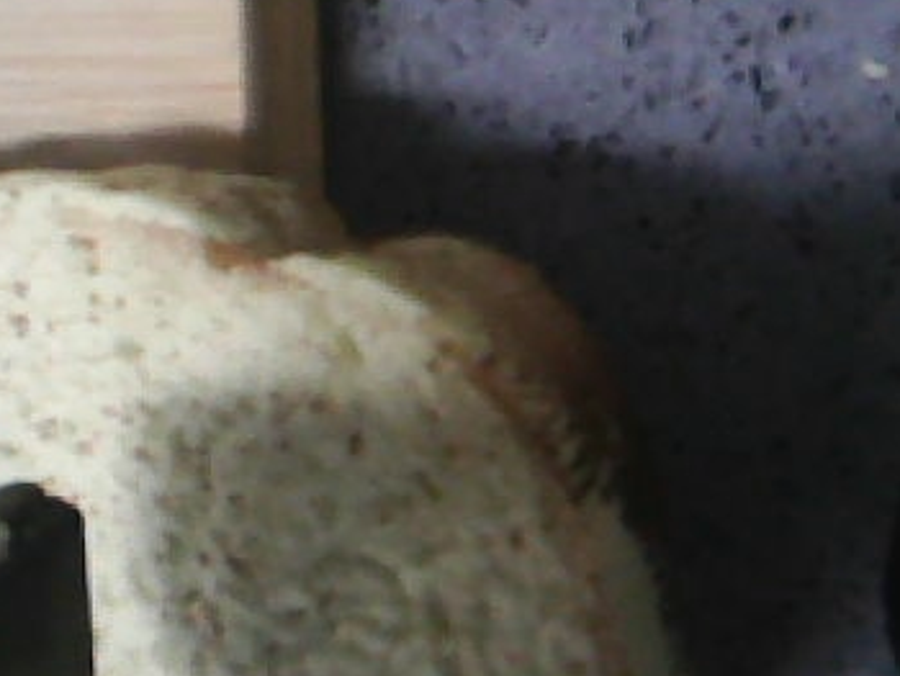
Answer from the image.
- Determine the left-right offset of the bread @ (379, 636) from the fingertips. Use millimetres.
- Left: 10 mm.
